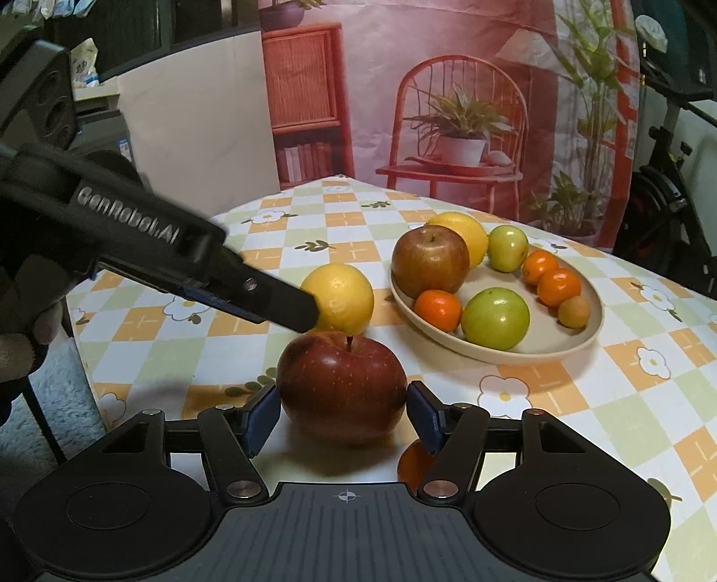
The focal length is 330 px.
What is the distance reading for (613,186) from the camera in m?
0.840

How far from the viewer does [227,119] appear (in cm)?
103.0

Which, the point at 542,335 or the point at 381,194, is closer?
the point at 542,335

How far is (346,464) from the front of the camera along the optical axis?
0.171 m

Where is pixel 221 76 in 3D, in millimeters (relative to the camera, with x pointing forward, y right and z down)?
(925, -441, -854)

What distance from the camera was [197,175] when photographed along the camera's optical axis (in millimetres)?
1146

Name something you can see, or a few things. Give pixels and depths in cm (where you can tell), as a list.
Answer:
- printed backdrop (448, 112): 77.1 cm
- small orange (415, 461)
- lemon (345, 298): 22.5 cm
- red apple (343, 385): 12.8 cm
- table (148, 354): 25.4 cm

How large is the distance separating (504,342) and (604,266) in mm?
278

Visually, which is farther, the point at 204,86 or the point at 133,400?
the point at 204,86

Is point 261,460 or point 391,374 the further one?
point 261,460

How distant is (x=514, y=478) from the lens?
5.4 cm

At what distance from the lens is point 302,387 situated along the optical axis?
0.429 feet

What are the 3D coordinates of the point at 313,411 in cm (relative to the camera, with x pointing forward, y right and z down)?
(13.1, -1.2, 4.0)

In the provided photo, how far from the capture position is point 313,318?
0.495 ft

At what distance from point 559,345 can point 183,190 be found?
4.452 ft

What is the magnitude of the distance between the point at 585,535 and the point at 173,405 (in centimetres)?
23.8

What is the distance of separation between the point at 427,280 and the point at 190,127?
1.215m

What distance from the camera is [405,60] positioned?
27.00 inches
